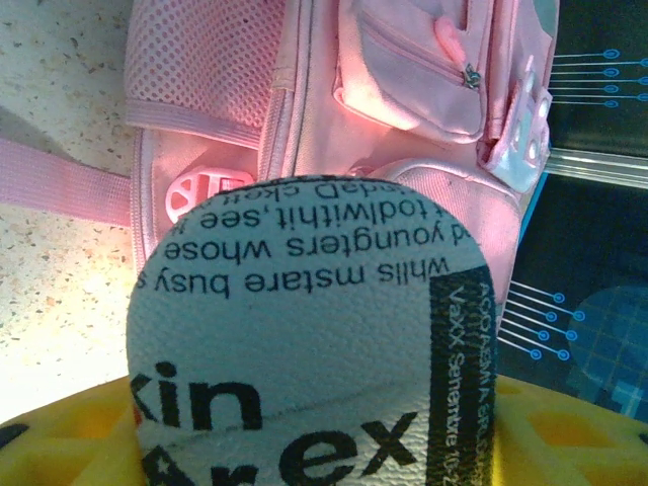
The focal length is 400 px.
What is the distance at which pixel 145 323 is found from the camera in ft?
0.185

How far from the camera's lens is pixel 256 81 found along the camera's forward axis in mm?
167

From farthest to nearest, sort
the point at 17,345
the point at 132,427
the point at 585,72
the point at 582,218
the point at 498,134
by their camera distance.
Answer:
the point at 582,218
the point at 585,72
the point at 498,134
the point at 17,345
the point at 132,427

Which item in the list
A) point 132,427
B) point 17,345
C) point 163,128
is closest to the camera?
point 132,427

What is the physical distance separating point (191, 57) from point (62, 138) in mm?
73

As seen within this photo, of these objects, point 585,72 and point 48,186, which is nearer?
point 48,186

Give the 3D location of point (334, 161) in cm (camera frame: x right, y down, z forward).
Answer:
(0.5, -3.5, 17.3)

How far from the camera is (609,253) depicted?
2.270 feet

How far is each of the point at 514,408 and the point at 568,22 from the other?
22.60 inches

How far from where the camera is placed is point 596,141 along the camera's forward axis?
68.8 centimetres

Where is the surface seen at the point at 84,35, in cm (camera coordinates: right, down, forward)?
(-10.3, -8.9, 16.7)

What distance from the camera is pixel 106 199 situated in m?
0.190

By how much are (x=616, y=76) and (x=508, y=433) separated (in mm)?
649

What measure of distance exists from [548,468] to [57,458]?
0.071m

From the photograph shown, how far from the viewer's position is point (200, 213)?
5.9 cm

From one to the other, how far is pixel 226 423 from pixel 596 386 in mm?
780

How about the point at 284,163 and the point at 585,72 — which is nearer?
the point at 284,163

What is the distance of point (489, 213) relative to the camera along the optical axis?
0.877 ft

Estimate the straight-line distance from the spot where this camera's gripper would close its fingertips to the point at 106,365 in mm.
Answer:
176

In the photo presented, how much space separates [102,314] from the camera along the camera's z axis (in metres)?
0.207

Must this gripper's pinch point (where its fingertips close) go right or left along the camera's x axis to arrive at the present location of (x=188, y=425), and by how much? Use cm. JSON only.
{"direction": "left", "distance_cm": 2.1}

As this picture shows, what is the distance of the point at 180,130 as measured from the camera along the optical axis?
158 millimetres

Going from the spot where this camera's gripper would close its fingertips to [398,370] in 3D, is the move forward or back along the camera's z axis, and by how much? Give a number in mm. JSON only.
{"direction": "back", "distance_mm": 35}

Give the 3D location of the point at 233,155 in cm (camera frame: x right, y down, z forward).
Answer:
(-4.2, -4.0, 18.2)

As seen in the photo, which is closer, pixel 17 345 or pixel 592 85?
pixel 17 345

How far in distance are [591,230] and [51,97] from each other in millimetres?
823

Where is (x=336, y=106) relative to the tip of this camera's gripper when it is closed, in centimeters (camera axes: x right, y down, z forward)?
(0.4, -9.2, 7.6)
